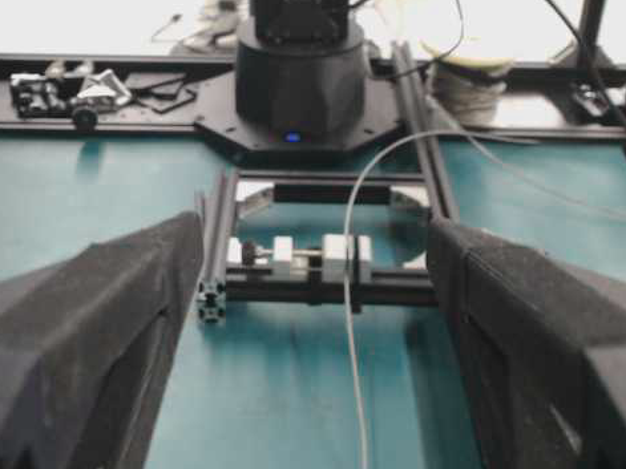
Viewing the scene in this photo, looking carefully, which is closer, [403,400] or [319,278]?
[403,400]

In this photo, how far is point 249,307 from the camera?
23.41 inches

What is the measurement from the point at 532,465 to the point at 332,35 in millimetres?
660

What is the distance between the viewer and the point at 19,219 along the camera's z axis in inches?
26.62

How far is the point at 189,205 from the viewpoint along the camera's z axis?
0.706 m

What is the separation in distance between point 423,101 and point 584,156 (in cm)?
16.2

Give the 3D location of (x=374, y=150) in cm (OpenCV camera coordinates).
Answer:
(5.7, -7.8, 78.9)

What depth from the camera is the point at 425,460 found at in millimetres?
486

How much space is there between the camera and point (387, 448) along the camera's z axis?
1.614 ft

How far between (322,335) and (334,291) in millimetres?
30

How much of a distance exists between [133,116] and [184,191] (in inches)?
6.07

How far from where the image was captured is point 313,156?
762 mm

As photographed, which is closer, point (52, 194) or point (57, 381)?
point (57, 381)

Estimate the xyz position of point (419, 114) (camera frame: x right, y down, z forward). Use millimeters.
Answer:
(103, -116, 815)

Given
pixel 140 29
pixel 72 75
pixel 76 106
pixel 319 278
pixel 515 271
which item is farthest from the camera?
pixel 140 29

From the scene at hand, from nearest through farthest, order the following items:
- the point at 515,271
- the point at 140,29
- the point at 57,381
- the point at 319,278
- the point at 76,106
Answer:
1. the point at 57,381
2. the point at 515,271
3. the point at 319,278
4. the point at 76,106
5. the point at 140,29

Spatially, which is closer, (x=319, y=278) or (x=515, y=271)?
(x=515, y=271)

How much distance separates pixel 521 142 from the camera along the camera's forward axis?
82.2cm

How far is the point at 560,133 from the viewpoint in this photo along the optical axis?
0.829 meters

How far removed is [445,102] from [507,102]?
7.9 centimetres

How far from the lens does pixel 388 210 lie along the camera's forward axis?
70.7 centimetres

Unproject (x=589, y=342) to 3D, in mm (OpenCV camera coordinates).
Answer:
(32, 12, 98)

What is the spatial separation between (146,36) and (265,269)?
0.701 meters
